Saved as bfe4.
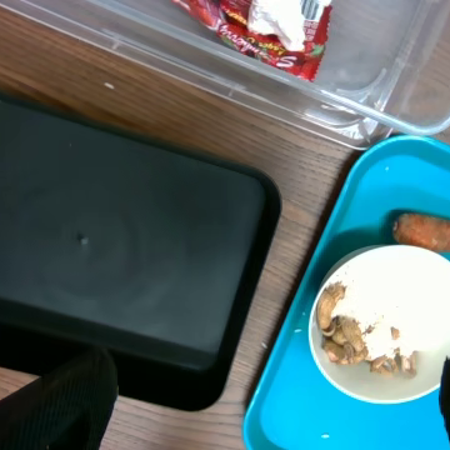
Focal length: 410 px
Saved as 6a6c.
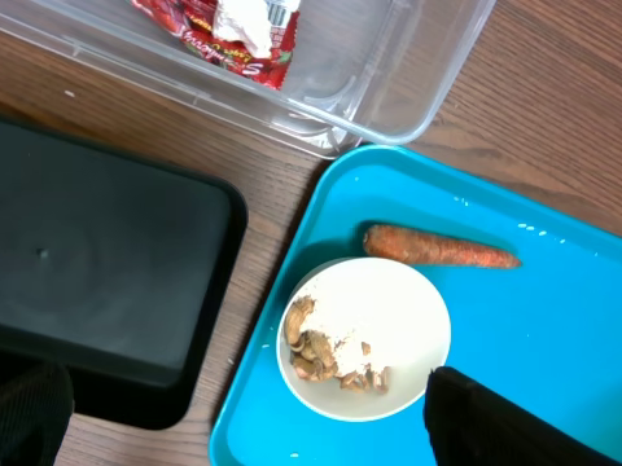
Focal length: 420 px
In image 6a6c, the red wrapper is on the left.
